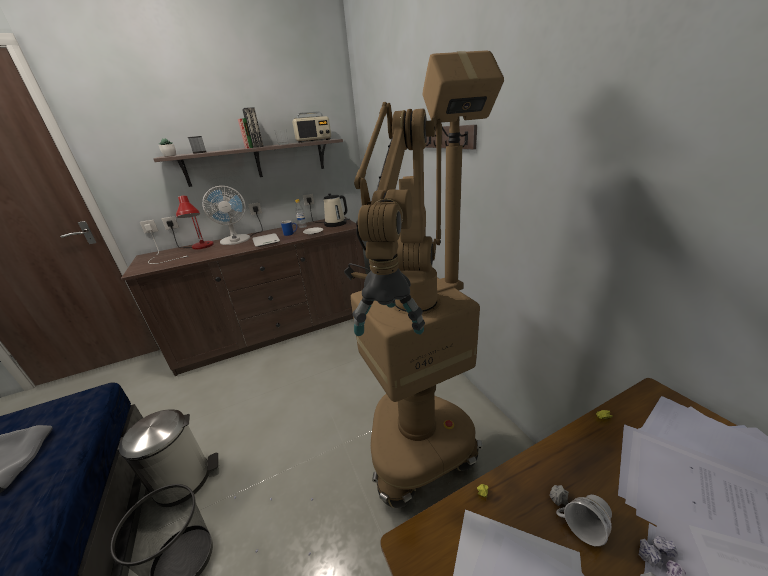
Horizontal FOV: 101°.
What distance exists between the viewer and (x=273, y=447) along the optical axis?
169.5cm

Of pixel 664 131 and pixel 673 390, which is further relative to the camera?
pixel 673 390

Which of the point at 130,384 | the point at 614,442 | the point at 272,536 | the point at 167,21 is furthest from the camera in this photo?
the point at 130,384

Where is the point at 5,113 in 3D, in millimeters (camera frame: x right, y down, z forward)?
(-2074, -956, 1738)

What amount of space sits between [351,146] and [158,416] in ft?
7.289

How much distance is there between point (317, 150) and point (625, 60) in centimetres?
207.2

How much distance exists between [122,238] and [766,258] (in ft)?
9.966

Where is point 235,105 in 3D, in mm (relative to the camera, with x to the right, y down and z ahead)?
(-1011, -1242, 2159)

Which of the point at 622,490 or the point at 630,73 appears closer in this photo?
the point at 622,490

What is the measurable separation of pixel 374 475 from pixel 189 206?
1892 millimetres

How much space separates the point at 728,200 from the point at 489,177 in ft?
2.605

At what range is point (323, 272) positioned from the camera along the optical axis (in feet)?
8.027

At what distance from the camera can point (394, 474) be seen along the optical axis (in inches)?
49.48

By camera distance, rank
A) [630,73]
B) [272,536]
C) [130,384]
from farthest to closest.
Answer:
[130,384] > [272,536] > [630,73]

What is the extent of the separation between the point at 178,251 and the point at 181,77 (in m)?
1.106

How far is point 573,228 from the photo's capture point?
1109 mm

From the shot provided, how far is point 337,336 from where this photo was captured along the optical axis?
8.364 feet

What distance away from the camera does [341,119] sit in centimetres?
248.2

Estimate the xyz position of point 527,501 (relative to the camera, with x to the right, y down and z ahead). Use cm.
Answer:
(30.5, 45.4, 67.5)

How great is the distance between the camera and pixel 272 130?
7.575 ft

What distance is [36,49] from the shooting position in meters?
1.695

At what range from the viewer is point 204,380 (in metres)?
2.210

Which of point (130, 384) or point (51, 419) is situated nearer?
point (51, 419)
